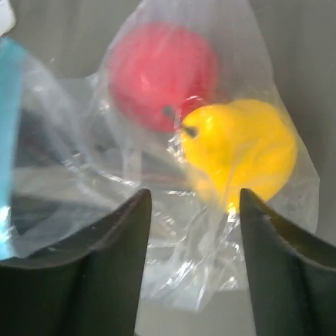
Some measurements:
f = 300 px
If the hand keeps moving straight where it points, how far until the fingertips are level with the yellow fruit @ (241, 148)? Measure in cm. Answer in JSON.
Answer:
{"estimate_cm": 3.4}
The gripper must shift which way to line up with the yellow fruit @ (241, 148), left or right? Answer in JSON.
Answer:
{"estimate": "right"}
